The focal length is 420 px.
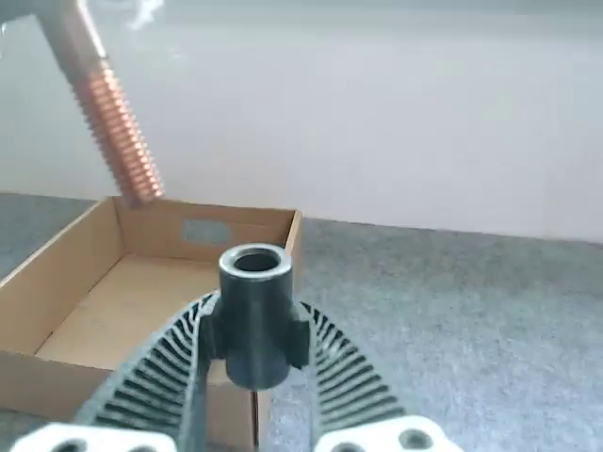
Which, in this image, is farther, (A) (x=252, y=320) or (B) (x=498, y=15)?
(B) (x=498, y=15)

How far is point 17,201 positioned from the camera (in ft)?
1.76

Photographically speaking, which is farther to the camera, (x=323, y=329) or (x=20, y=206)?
(x=20, y=206)

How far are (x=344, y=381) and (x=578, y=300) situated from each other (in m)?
0.37

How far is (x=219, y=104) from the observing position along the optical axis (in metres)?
0.44

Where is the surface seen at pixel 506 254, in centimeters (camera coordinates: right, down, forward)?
(20.2, 2.9, 43.5)

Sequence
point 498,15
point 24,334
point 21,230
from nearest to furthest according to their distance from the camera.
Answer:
point 24,334
point 498,15
point 21,230

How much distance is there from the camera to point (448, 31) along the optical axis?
14.73 inches

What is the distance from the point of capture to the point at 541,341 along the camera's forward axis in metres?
0.34

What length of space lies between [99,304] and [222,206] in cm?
13.0

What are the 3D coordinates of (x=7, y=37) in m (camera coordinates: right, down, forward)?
(-0.318, -0.199, 0.442)

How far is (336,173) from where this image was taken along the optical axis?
461mm

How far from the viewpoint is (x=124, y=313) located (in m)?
0.35

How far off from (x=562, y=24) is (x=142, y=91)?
0.40m

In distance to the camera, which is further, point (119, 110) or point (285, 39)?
point (285, 39)

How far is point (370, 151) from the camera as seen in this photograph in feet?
1.45

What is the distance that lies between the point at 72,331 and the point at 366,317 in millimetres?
230

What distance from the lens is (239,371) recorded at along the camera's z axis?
112mm

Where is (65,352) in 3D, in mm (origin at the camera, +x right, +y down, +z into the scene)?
(-177, 92, 310)

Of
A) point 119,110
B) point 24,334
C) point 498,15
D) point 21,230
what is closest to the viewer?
point 119,110

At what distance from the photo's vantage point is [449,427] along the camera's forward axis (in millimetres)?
273

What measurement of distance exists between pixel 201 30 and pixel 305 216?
0.22 meters

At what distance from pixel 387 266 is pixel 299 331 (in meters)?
0.31
